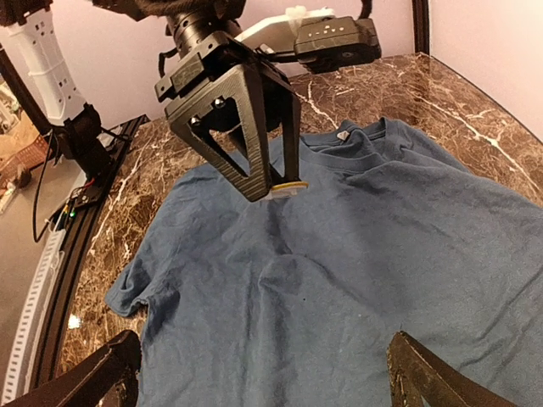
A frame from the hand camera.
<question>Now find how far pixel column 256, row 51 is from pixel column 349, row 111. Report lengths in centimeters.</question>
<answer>30.1 centimeters</answer>
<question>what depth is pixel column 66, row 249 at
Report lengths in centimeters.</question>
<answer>39.8 centimeters</answer>
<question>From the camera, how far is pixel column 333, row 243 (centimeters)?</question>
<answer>28.5 centimeters</answer>
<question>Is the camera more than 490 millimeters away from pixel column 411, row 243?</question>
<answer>no</answer>
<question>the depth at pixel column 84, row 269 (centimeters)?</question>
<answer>35.8 centimeters</answer>
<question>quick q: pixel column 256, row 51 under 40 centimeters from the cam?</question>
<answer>yes</answer>
